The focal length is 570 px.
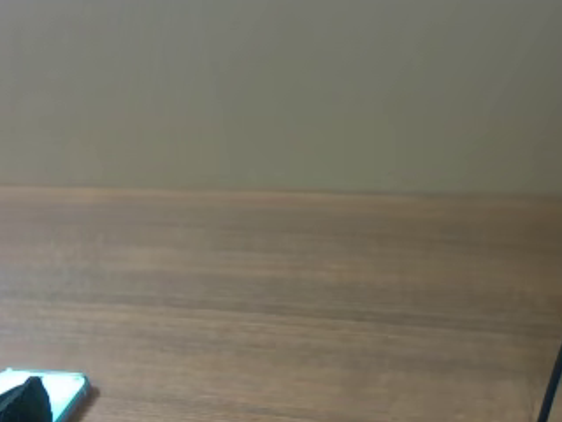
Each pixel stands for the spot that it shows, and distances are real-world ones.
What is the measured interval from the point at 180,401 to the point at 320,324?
0.118 meters

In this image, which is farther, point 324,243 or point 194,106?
point 194,106

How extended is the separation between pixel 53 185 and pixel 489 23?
1.784ft

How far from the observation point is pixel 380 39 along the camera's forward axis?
56.8cm

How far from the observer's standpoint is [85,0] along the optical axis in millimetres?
618

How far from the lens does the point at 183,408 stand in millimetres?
363

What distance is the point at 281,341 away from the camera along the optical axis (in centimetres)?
41.4

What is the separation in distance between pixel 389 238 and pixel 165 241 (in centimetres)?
21.8

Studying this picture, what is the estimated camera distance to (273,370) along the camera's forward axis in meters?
0.388

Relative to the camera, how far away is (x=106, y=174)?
2.328 ft

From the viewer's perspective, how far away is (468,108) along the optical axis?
1.900 ft

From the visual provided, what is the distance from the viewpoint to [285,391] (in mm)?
369

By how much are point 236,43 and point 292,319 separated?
312 millimetres

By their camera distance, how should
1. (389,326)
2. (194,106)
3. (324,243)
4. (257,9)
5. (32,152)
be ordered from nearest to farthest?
(389,326) < (324,243) < (257,9) < (194,106) < (32,152)

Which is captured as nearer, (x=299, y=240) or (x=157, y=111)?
(x=299, y=240)

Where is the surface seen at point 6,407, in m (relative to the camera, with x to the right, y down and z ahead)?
(-0.040, 0.028, 0.086)

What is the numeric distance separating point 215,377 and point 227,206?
0.904 feet

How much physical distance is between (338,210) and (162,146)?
22.3 cm

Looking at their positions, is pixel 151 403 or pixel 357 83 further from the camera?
pixel 357 83

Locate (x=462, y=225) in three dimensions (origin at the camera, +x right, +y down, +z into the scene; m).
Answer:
(0.181, 0.015, 0.553)

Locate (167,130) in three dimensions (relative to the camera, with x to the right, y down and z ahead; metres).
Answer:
(-0.128, -0.092, 0.666)

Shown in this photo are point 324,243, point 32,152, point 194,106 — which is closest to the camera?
point 324,243

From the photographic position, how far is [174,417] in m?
0.356
